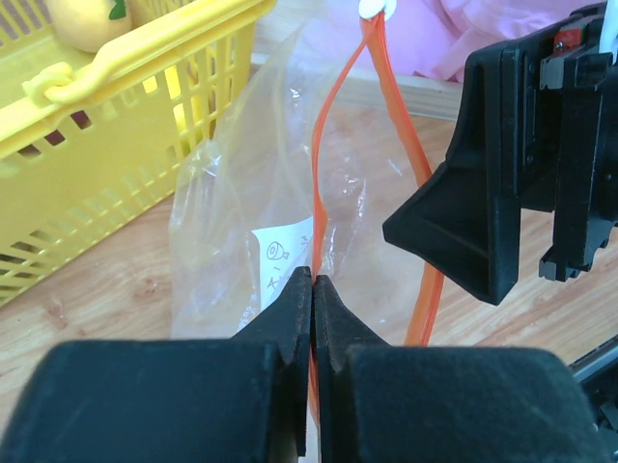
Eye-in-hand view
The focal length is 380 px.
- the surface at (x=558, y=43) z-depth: 0.123 m
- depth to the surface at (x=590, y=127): 0.118 m
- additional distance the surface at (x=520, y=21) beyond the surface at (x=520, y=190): 0.152 m
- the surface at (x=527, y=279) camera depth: 0.446 m
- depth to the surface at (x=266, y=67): 0.421 m
